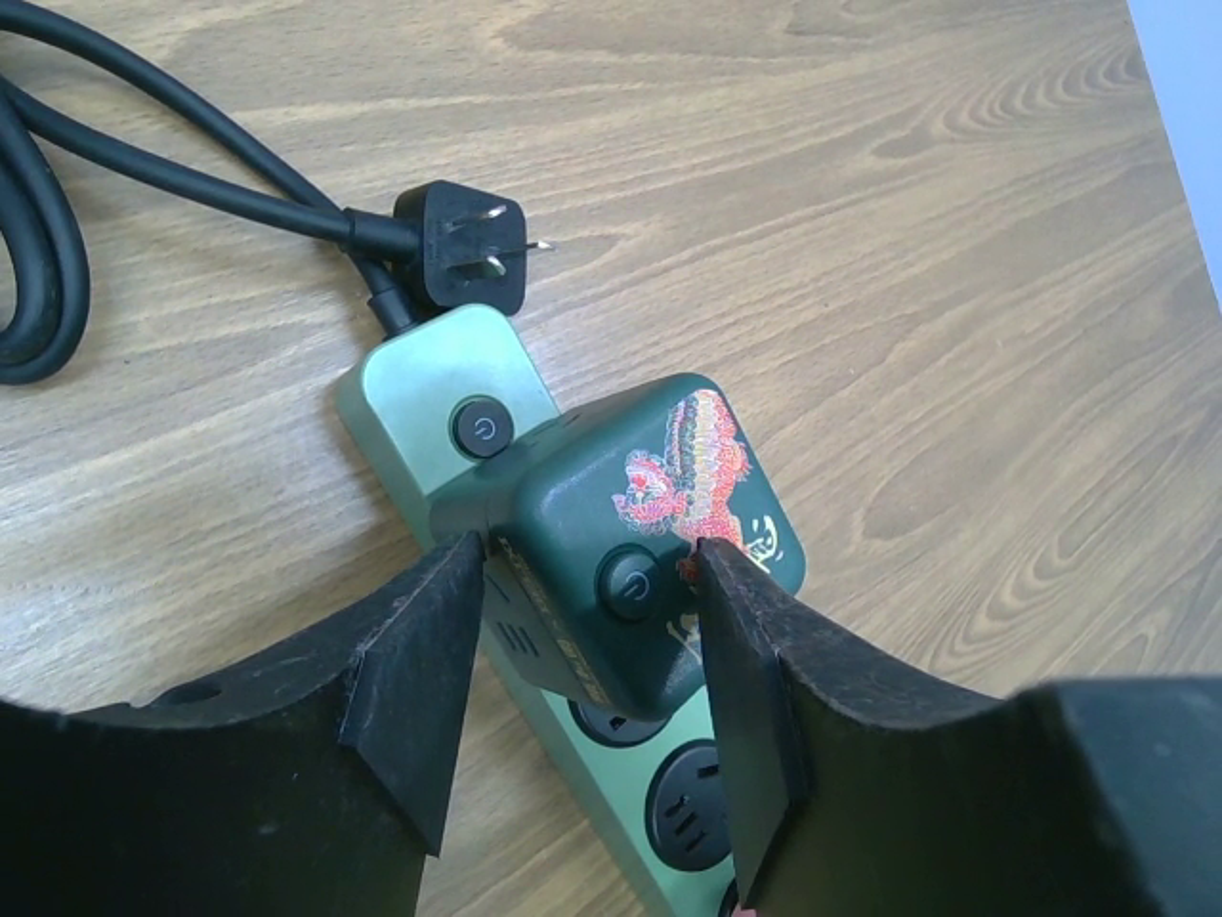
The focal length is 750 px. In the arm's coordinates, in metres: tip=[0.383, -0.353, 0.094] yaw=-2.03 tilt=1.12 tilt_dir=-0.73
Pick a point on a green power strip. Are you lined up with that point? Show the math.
Green power strip: pixel (401, 396)
Spot straight below the gripper: (587, 550)
Offset right in the picture ≈ -0.026 m
Offset up in the picture ≈ 0.039 m
Picture right, in the arm's axes = (cos(yaw), sin(yaw)) = (cos(-2.03), sin(-2.03)) = (-0.443, -0.896)
Picture up, in the arm's axes = (-sin(yaw), cos(yaw)) = (0.896, -0.443)
Move = offset right · picture right + offset up · picture up = -0.026 · (-0.443, -0.896) + 0.039 · (0.896, -0.443) = (0.046, 0.006) m
New position = tip + move = (0.383, -0.353) + (0.046, 0.006) = (0.429, -0.347) m
Distance to move = √(0.046² + 0.006²) = 0.046 m
Lined up (within 0.02 m)? 0.046 ≥ 0.02, so no
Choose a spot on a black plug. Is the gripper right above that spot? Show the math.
Black plug: pixel (472, 249)
Spot straight below the gripper: (587, 550)
Offset right in the picture ≈ -0.009 m
Offset up in the picture ≈ 0.084 m
Picture right, in the arm's axes = (cos(yaw), sin(yaw)) = (cos(-2.03), sin(-2.03)) = (-0.443, -0.896)
Picture up, in the arm's axes = (-sin(yaw), cos(yaw)) = (0.896, -0.443)
Move = offset right · picture right + offset up · picture up = -0.009 · (-0.443, -0.896) + 0.084 · (0.896, -0.443) = (0.079, -0.029) m
New position = tip + move = (0.383, -0.353) + (0.079, -0.029) = (0.462, -0.382) m
Distance to move = √(0.079² + (-0.029)²) = 0.084 m
Lined up (within 0.02 m)? 0.084 ≥ 0.02, so no
